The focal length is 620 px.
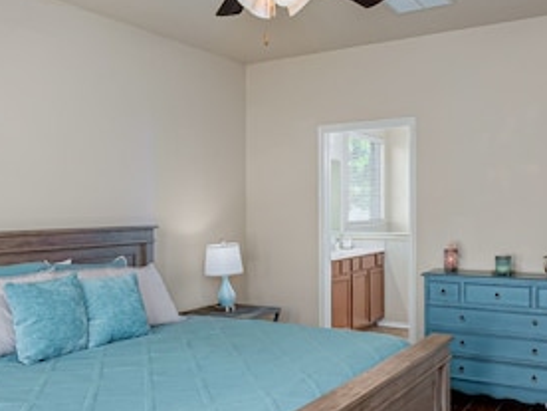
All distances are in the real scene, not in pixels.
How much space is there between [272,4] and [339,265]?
11.9 ft

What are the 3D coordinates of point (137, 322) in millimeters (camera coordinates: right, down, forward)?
(-720, 620, 3271)

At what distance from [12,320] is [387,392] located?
1.71 m

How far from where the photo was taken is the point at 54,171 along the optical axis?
3869 millimetres

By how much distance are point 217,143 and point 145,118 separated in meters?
0.88

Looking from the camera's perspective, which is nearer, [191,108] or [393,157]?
[191,108]

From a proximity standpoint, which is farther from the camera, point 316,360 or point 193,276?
point 193,276

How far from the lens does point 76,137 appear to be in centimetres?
402

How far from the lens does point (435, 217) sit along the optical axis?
4.78 metres

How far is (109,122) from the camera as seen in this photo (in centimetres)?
425

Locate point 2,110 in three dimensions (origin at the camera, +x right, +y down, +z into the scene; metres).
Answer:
(-1.57, -0.55, 3.58)

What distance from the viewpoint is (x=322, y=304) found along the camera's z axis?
17.4 feet

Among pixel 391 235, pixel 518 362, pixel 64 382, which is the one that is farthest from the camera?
pixel 391 235

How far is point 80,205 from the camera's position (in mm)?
4035

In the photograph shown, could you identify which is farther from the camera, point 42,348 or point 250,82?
point 250,82

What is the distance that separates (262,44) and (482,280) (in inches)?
96.9

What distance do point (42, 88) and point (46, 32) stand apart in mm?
347

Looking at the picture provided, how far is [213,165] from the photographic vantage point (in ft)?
17.1

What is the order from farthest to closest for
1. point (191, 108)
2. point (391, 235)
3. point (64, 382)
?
point (391, 235) → point (191, 108) → point (64, 382)

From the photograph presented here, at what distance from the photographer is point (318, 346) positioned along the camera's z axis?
298cm

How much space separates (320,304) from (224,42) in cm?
231

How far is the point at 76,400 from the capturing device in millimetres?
2183

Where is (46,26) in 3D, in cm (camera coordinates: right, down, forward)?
(-140, -110, 382)
